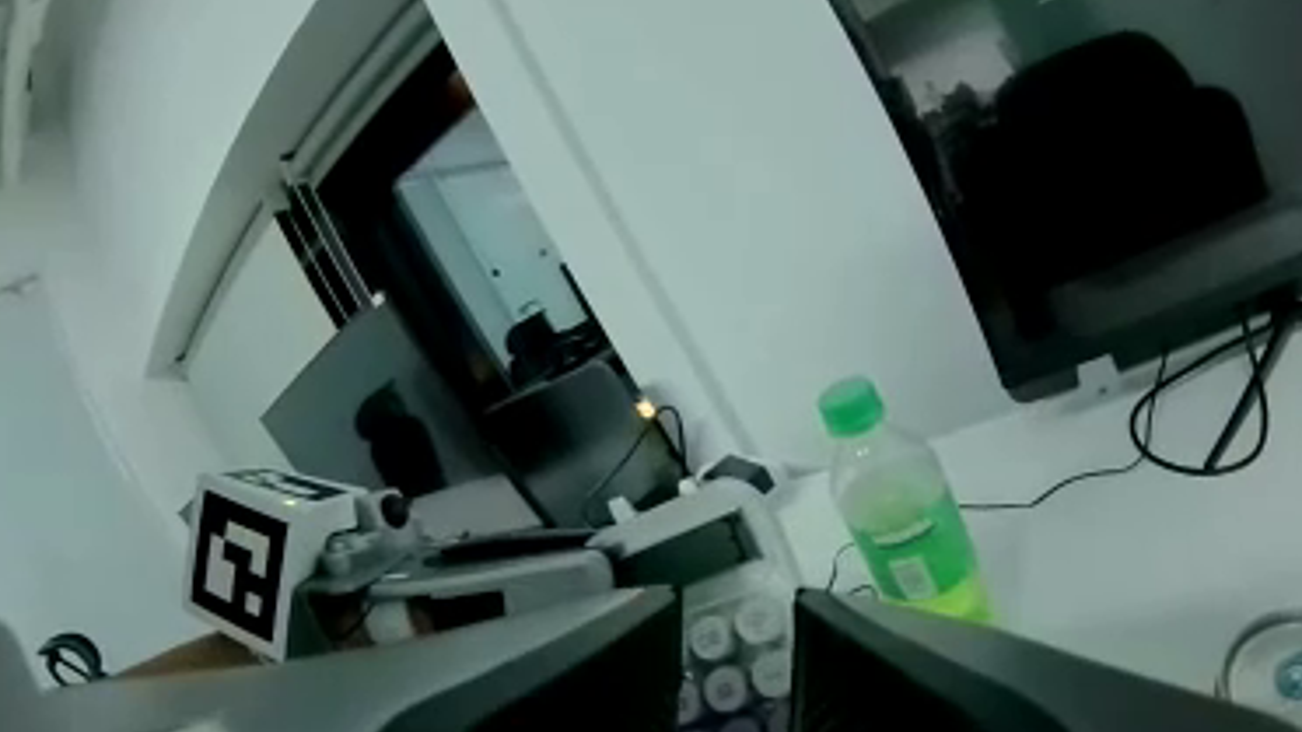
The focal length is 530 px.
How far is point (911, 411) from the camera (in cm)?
67.8
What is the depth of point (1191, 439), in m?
0.38
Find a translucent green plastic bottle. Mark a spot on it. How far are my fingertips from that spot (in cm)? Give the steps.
Where the fingertips would meet: pixel (701, 596), depth ≈ 10.7 cm
Translucent green plastic bottle: pixel (887, 481), depth ≈ 25.3 cm
Ahead = object depth - fingertip depth = 25.3 - 10.7 = 14.6 cm
Right of the fingertips ≈ 8.3 cm
Down from the fingertips ≈ 1.4 cm
Total distance = sqrt(ahead^2 + right^2 + down^2) = sqrt(14.6^2 + 8.3^2 + 1.4^2) = 16.9 cm
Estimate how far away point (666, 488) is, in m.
0.73
